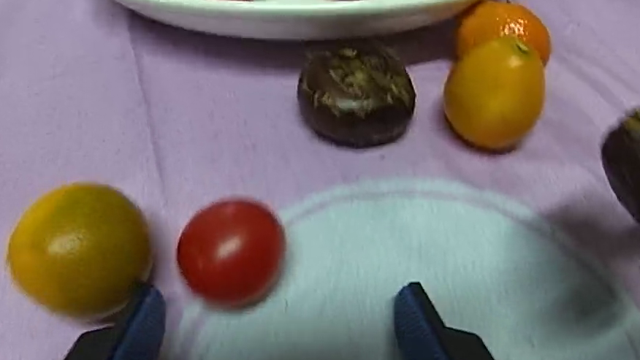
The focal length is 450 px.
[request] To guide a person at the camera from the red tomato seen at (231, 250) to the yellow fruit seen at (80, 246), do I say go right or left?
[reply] left
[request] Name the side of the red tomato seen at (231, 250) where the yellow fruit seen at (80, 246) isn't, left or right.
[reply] right
